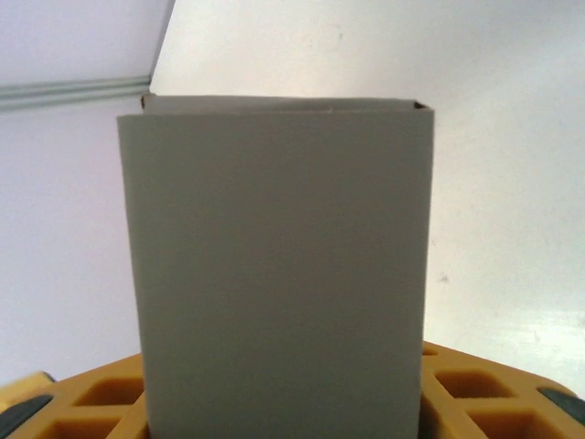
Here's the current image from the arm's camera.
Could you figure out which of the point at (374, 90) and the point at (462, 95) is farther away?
the point at (374, 90)

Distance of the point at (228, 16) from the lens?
0.418 m

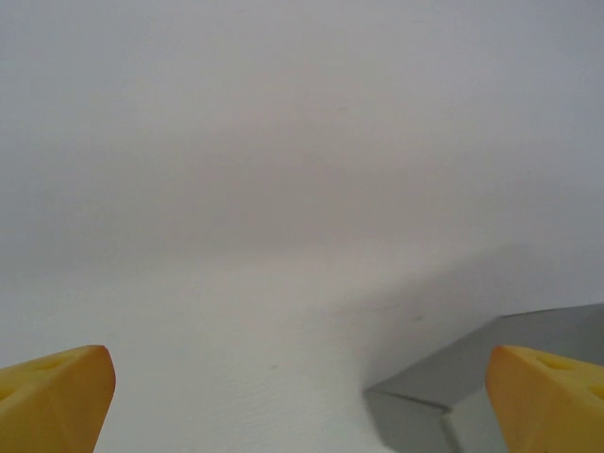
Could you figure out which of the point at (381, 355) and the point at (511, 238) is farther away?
the point at (511, 238)

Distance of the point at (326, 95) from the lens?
0.359 m

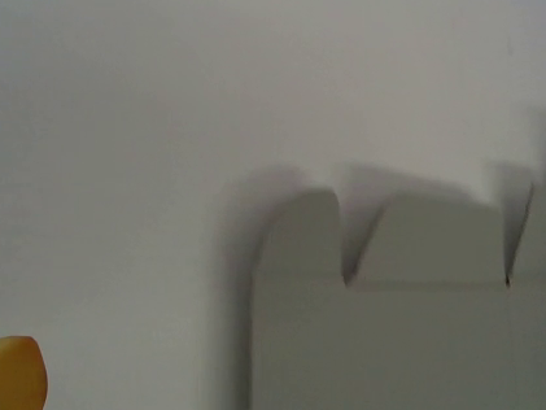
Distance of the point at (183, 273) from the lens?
0.173 m

